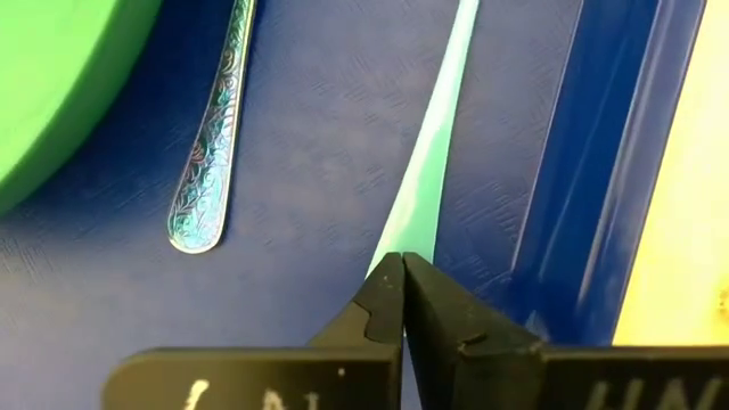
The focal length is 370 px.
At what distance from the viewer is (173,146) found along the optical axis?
12.5 centimetres

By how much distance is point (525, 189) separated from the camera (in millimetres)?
109

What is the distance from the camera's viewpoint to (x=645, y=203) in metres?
0.103

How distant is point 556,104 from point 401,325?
0.083 meters

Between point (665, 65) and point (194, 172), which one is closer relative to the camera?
point (665, 65)

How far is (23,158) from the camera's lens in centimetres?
9.6

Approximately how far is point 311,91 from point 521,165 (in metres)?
0.069

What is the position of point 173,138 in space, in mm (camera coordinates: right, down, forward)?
(-66, -24, 125)

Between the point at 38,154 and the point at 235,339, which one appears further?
the point at 235,339

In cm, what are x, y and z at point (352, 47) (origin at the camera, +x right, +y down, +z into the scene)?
(-0.5, -5.1, 11.6)

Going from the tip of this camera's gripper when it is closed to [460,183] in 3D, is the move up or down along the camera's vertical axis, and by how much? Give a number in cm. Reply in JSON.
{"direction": "up", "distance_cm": 2.7}

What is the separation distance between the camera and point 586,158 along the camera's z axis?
0.106 metres

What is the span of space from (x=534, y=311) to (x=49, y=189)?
0.557ft

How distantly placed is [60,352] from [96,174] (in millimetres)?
65

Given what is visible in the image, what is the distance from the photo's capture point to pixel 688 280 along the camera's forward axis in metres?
0.104

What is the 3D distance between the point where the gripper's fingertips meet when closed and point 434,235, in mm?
15

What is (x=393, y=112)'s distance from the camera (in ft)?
0.376

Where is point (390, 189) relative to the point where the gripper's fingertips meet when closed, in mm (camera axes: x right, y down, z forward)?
(-3, -25, 5)

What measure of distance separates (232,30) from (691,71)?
0.140 metres

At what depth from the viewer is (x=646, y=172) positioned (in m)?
0.103

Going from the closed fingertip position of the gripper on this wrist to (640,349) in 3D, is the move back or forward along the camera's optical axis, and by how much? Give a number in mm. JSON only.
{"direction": "back", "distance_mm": 75}

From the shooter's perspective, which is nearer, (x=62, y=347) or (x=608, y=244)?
(x=608, y=244)

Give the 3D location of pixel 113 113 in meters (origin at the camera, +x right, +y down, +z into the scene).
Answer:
(-0.089, -0.033, 0.128)

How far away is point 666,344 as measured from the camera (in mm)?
105
